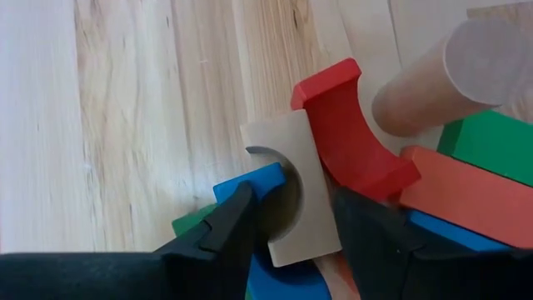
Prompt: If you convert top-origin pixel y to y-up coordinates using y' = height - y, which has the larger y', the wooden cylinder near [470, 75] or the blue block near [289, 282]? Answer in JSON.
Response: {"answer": "the wooden cylinder"}

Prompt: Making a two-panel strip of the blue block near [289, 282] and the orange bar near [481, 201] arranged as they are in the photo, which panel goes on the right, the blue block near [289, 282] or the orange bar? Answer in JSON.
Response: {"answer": "the orange bar"}

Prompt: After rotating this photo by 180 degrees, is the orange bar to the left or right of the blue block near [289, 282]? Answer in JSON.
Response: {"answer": "left"}

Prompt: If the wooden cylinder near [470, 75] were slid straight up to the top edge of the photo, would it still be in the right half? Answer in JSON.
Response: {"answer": "yes"}

